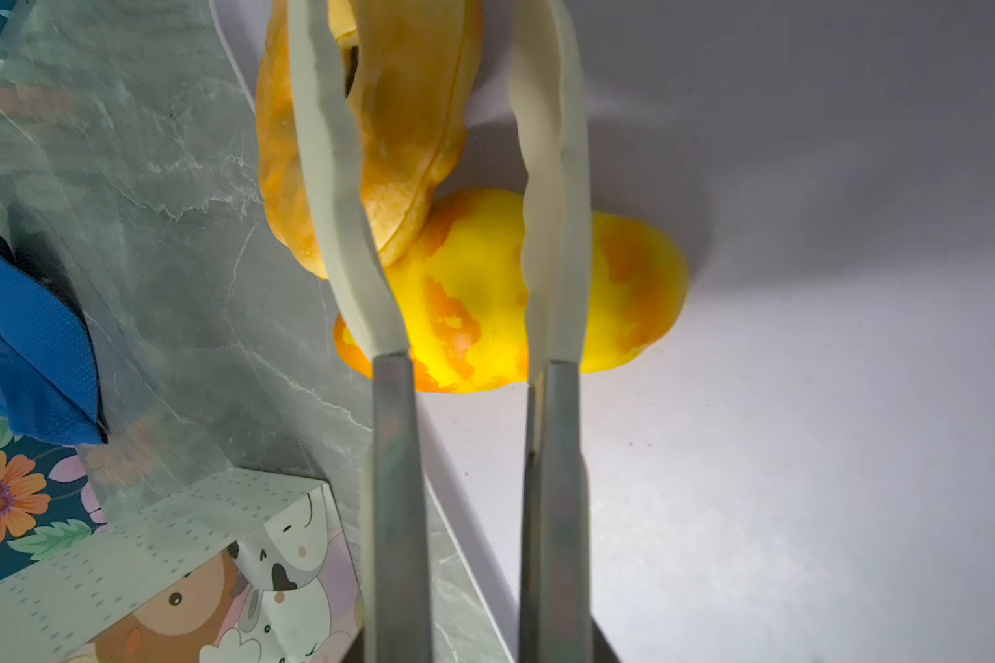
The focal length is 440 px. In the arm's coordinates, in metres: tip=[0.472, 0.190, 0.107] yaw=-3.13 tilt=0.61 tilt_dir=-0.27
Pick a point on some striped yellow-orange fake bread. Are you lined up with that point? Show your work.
Striped yellow-orange fake bread: at (459, 286)
Where the gripper would land if lowered vertically: (599, 458)
Error right in the image ≈ -0.031 m
Error up in the image ≈ 0.061 m
Image right, in the arm's axes = (cos(yaw), sin(yaw)) = (cos(-3.13), sin(-3.13)) = (-1.000, -0.012)
Image up, in the arm's axes = (-sin(yaw), cos(yaw)) = (0.012, -1.000)
Move = error right × image right + error up × image up = -0.031 × (-1.000, -0.012) + 0.061 × (0.012, -1.000) = (0.032, -0.061) m
Goal = tip + move = (0.472, 0.190) + (0.032, -0.061) = (0.504, 0.129) m
Distance to move = √(0.032² + (-0.061)²) = 0.069 m
Lined up (within 0.02 m)? 0.069 ≥ 0.02, so no
